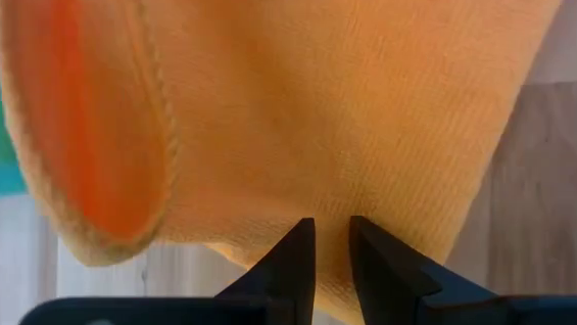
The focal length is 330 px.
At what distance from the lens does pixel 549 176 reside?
0.09 m

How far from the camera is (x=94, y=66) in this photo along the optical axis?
148 millimetres

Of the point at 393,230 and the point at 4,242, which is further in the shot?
the point at 4,242

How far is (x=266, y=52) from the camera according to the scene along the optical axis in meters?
0.13

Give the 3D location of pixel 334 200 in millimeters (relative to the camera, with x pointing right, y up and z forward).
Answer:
(16, -13, 113)

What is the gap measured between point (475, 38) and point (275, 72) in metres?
0.07

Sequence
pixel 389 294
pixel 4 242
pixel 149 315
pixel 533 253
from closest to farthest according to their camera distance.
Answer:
pixel 149 315 → pixel 389 294 → pixel 533 253 → pixel 4 242

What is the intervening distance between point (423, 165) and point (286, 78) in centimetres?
5.8

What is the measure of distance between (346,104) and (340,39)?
0.076 ft

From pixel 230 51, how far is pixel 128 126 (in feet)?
0.17

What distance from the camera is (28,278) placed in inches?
10.24

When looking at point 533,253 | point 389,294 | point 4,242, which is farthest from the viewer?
point 4,242

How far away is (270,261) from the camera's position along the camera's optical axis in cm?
7.2

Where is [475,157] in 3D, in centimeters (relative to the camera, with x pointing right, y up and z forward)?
(5.6, 0.1, 9.6)

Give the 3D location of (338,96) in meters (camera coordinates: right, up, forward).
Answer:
(0.018, 0.023, 0.116)

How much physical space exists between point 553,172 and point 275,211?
86mm

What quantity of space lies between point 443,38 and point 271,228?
8.4 centimetres

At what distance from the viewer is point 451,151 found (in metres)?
0.10

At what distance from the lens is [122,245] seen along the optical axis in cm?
12.2

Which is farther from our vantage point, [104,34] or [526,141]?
[104,34]

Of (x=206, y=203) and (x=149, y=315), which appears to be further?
(x=206, y=203)

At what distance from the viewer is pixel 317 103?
0.12 metres

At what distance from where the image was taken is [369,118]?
11.1 cm
